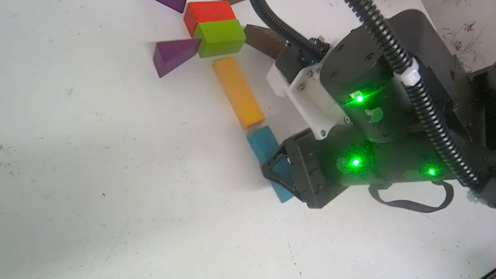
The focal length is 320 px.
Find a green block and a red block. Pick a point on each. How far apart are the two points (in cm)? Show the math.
Green block: at (220, 35), depth: about 40.9 cm
Red block: at (201, 13), depth: about 40.8 cm
Gap across the image: about 3.5 cm
Depth gap = 40.9 - 40.8 = 0.1 cm
Distance = sqrt(gap across the image^2 + depth gap^2) = sqrt(3.5^2 + 0.1^2) = 3.5 cm
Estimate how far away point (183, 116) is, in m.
0.38
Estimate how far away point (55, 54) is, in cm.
34.4
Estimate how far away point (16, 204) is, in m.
0.28
